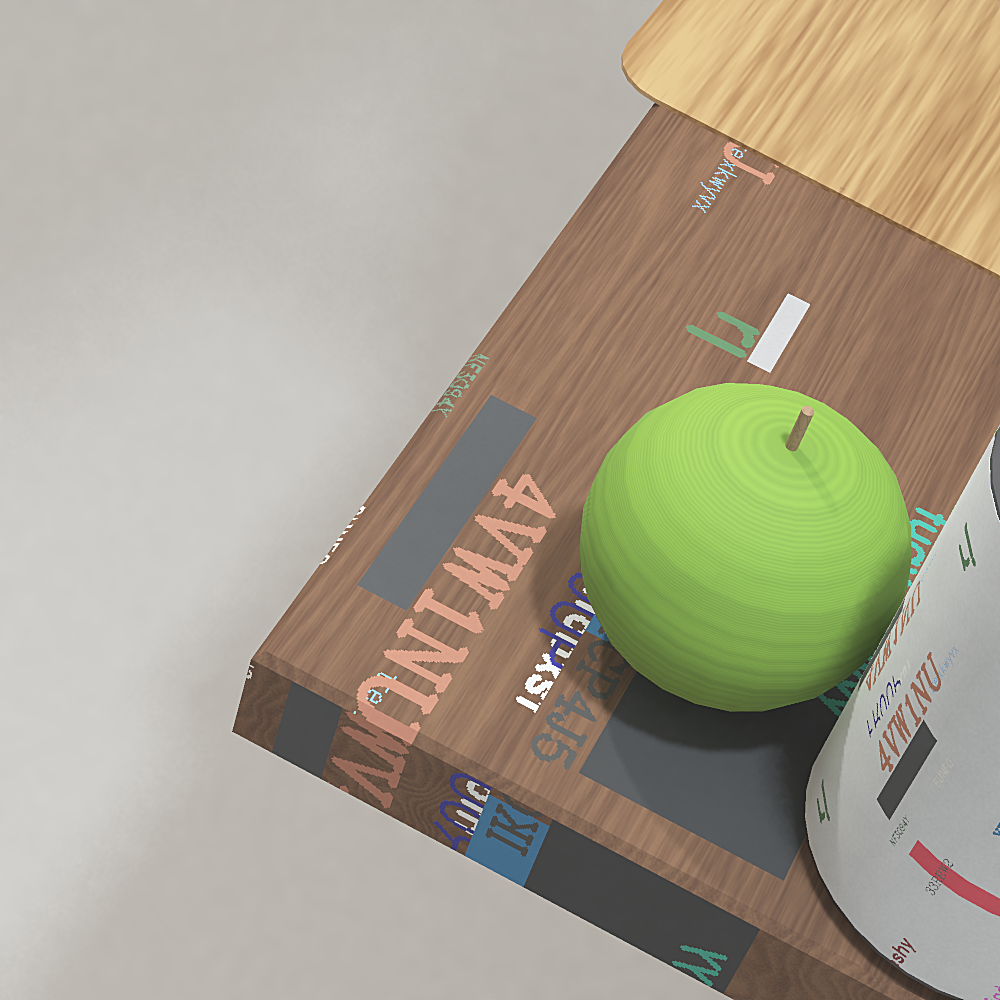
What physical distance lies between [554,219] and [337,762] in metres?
1.174

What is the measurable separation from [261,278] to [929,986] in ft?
3.709

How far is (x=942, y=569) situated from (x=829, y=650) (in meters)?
0.048

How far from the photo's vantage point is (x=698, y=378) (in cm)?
59.6

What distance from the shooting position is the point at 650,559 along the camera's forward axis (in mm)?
498

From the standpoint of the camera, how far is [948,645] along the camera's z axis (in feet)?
1.492

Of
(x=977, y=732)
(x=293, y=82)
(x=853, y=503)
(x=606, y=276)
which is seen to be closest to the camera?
(x=977, y=732)

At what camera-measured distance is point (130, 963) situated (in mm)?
1258

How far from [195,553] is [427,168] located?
14.42 inches

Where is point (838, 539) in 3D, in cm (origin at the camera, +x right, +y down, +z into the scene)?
(6.4, 0.7, 49.5)

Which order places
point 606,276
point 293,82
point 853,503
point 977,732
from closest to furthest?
point 977,732 → point 853,503 → point 606,276 → point 293,82

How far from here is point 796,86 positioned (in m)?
0.672

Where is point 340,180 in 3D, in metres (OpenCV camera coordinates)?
(-0.100, -0.201, 1.654)

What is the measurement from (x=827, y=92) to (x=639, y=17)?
1.183m

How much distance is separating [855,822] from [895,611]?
4.5 cm

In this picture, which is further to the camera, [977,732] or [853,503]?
[853,503]

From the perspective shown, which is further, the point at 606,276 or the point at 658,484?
the point at 606,276

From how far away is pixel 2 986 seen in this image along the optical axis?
4.052 ft

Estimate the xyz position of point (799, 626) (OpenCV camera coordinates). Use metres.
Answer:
(0.056, 0.024, 0.495)

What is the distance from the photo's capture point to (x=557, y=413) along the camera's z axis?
0.578 meters

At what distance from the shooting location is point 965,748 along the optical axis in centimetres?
45.7

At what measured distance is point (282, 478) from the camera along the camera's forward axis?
58.30 inches

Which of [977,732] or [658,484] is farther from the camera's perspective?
[658,484]
